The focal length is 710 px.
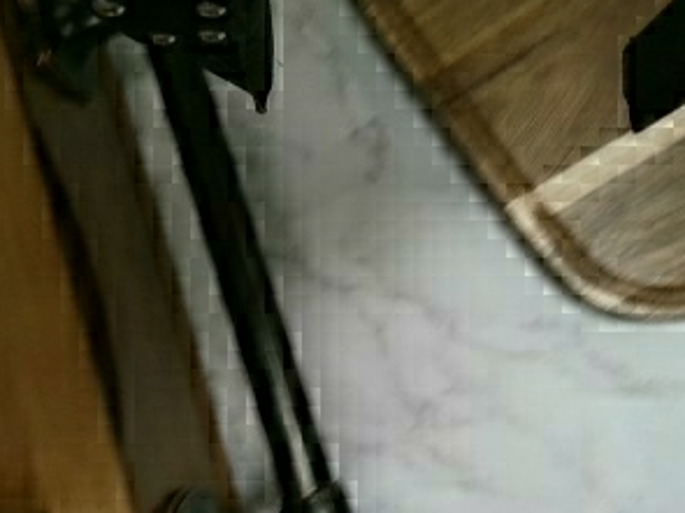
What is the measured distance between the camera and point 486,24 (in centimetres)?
34.8

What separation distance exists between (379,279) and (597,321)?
10.3 centimetres

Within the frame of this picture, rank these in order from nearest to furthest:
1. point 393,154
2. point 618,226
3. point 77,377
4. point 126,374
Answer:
point 77,377, point 126,374, point 618,226, point 393,154

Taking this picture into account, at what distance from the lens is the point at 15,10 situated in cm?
26.8

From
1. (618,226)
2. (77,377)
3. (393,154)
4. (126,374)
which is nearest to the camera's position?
(77,377)

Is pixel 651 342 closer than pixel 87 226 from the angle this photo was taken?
No

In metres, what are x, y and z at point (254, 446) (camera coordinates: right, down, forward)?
(-0.043, 0.093, 0.348)

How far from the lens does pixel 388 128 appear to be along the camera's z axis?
35.9 centimetres

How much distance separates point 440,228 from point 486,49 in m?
0.088

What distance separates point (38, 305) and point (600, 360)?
9.68 inches

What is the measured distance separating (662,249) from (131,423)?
0.788ft

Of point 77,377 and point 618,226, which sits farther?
point 618,226

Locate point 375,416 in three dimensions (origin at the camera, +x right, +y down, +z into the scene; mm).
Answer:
(15, 77, 346)

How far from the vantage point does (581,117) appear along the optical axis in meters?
0.339

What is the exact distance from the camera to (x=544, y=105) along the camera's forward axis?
341 millimetres

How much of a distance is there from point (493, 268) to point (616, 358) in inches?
2.69

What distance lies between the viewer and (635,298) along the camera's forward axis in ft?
1.074

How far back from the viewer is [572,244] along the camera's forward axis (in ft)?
1.088

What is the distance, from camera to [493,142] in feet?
1.118

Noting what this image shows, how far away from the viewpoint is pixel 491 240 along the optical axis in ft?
1.145

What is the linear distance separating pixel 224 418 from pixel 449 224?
0.146 metres

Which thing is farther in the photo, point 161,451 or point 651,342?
point 651,342

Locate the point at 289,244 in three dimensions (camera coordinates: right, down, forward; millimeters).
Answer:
(-27, -6, 358)
